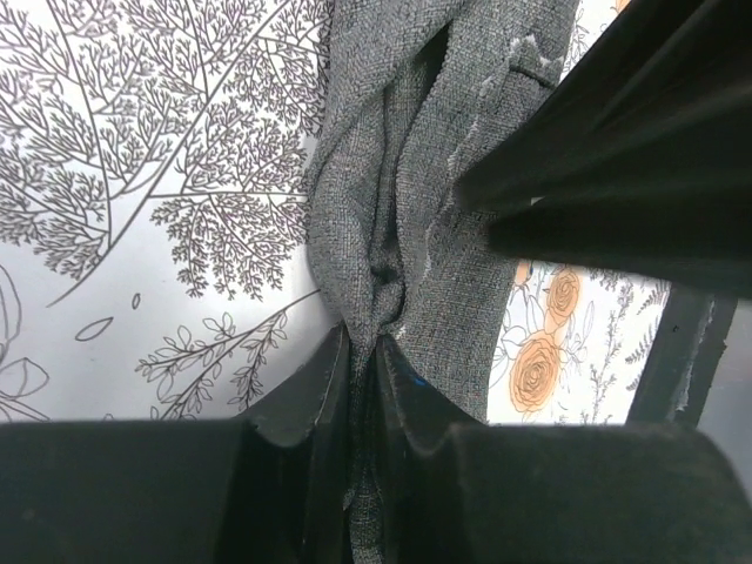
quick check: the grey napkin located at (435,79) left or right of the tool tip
right
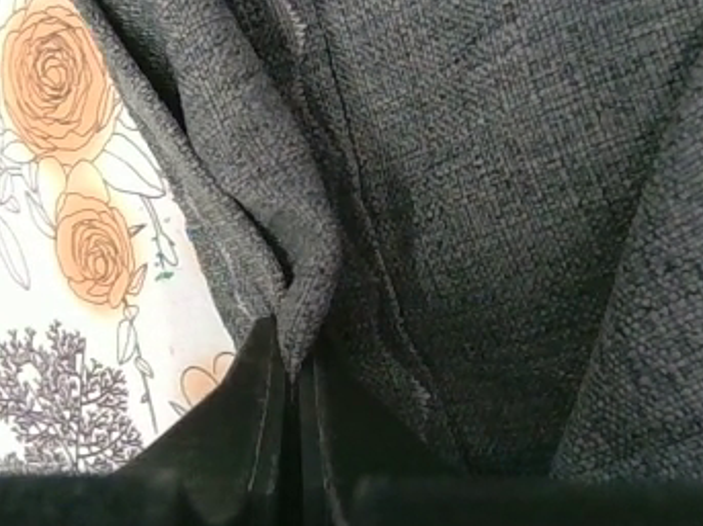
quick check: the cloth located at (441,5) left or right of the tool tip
right
